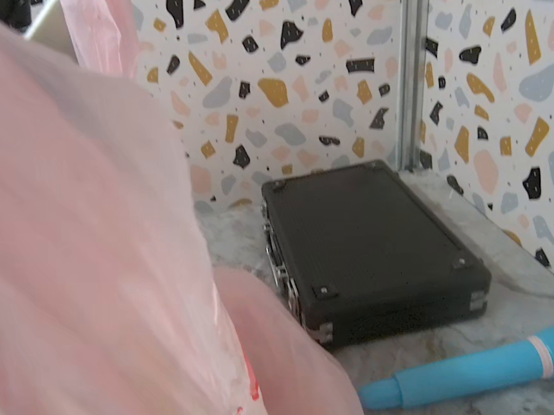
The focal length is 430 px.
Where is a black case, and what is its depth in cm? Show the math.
Location: (375, 271)
Endpoints: (273, 270), (453, 233)
Apparent size = sqrt((453 - 273)^2 + (270 - 233)^2) = 184 px
Real size ≈ 22.0 cm
Distance from the camera = focal length * real size / apparent size = 430 * 22.0 / 184 = 51.4 cm
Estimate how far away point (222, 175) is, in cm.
82.0
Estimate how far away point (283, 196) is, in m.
0.650
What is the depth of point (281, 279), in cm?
53.2
